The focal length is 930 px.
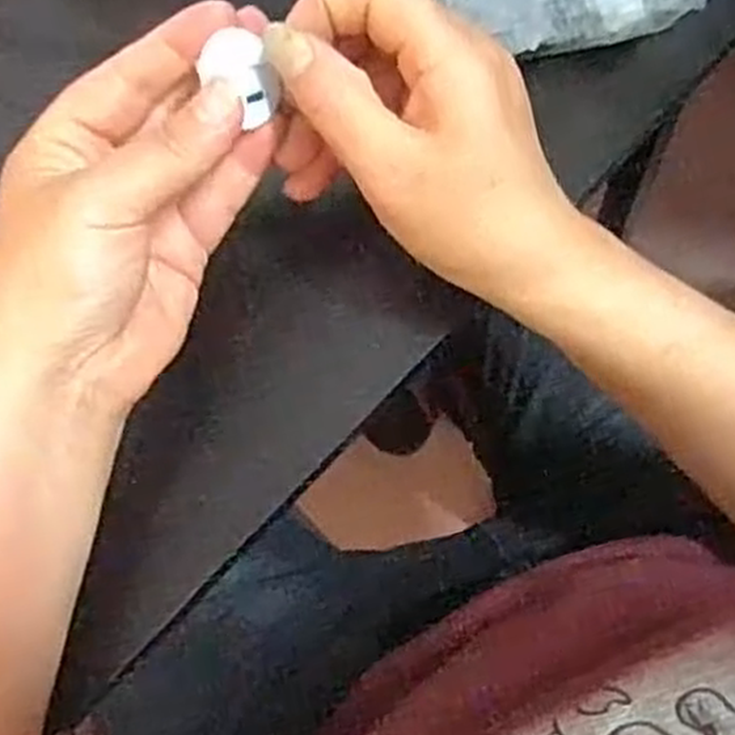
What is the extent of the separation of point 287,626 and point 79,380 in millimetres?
266

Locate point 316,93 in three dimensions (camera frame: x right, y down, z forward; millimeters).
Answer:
(-16, -91, 311)

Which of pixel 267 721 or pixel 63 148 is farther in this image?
pixel 267 721

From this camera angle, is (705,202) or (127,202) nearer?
(127,202)

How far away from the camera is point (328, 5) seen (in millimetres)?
316

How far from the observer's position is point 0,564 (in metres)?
0.300

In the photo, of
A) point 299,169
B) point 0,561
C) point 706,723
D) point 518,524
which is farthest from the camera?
point 518,524

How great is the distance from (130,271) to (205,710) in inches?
11.94

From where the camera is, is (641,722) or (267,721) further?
(267,721)

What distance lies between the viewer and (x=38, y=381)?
0.301 meters

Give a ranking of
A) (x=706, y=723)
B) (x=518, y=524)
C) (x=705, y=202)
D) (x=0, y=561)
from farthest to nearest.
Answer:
(x=705, y=202), (x=518, y=524), (x=0, y=561), (x=706, y=723)

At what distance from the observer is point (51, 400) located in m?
0.305

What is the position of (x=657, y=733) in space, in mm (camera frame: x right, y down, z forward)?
(79, 99, 247)

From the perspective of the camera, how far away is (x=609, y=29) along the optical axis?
1.250 feet

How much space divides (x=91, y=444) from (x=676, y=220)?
99.1 cm

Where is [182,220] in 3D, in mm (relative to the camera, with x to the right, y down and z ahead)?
(-67, -54, 347)

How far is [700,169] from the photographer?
113.6cm

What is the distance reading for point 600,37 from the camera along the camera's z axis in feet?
1.256

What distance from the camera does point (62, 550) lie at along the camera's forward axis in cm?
32.0

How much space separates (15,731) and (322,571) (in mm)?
240

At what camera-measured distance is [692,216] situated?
1.151 metres

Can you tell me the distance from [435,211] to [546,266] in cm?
4.5

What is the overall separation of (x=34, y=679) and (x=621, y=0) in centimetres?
33.8
